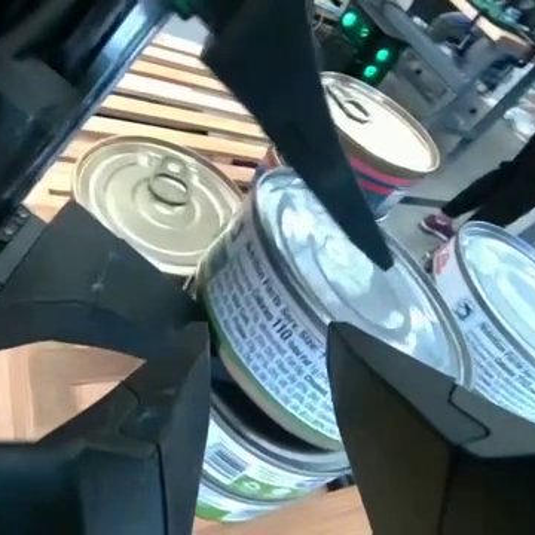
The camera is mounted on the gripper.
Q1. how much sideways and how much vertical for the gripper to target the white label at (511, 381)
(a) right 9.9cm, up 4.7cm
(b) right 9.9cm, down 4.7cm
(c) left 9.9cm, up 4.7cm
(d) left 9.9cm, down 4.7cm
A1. b

